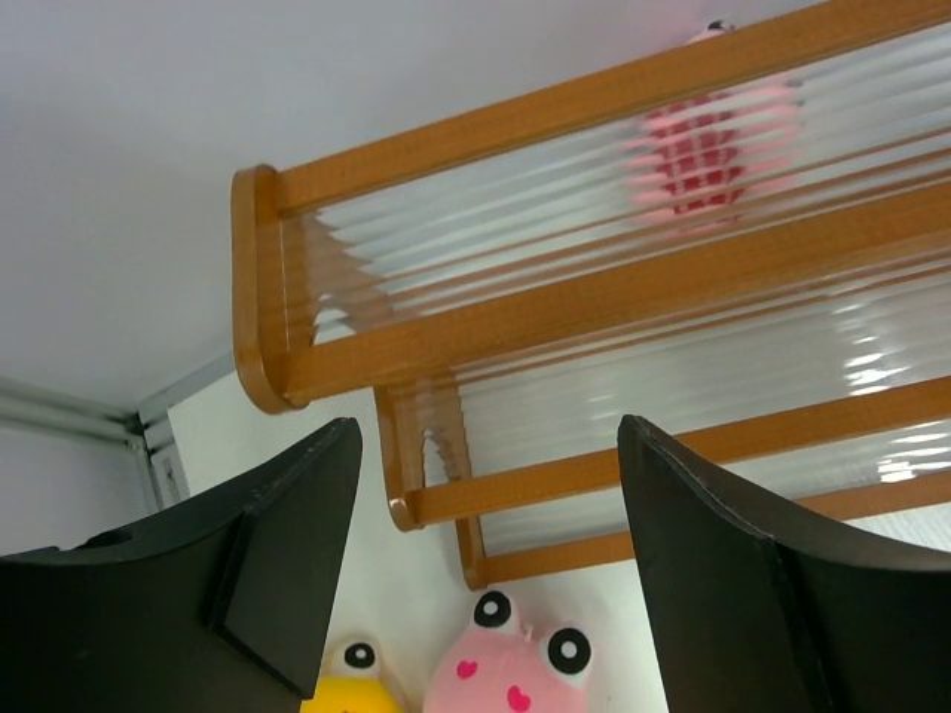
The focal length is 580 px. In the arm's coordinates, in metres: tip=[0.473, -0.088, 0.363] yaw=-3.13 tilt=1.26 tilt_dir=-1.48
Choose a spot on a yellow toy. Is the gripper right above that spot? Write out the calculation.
Yellow toy: at (351, 687)
Where the gripper would land: (591, 537)
Offset right in the picture ≈ -0.172 m
Offset up in the picture ≈ -0.103 m
Picture right, in the arm's axes = (cos(yaw), sin(yaw)) = (cos(-3.13), sin(-3.13)) = (-1.000, -0.012)
Picture up, in the arm's axes = (-sin(yaw), cos(yaw)) = (0.012, -1.000)
Move = offset right * picture right + offset up * picture up = -0.172 * (-1.000, -0.012) + (-0.103) * (0.012, -1.000) = (0.171, 0.105) m
Goal = tip + move = (0.473, -0.088) + (0.171, 0.105) = (0.644, 0.017) m
Length of the move = sqrt(0.171^2 + 0.105^2) = 0.201 m
Lined up (within 0.02 m)? 0.201 >= 0.02, so no
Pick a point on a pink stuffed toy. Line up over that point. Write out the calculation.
Pink stuffed toy: at (500, 669)
Where the gripper would land: (591, 537)
Offset right in the picture ≈ -0.059 m
Offset up in the picture ≈ -0.085 m
Picture right, in the arm's axes = (cos(yaw), sin(yaw)) = (cos(-3.13), sin(-3.13)) = (-1.000, -0.012)
Picture up, in the arm's axes = (-sin(yaw), cos(yaw)) = (0.012, -1.000)
Move = offset right * picture right + offset up * picture up = -0.059 * (-1.000, -0.012) + (-0.085) * (0.012, -1.000) = (0.058, 0.086) m
Goal = tip + move = (0.473, -0.088) + (0.058, 0.086) = (0.531, -0.002) m
Length of the move = sqrt(0.058^2 + 0.086^2) = 0.104 m
Lined up already (within 0.02 m)? 0.104 >= 0.02, so no
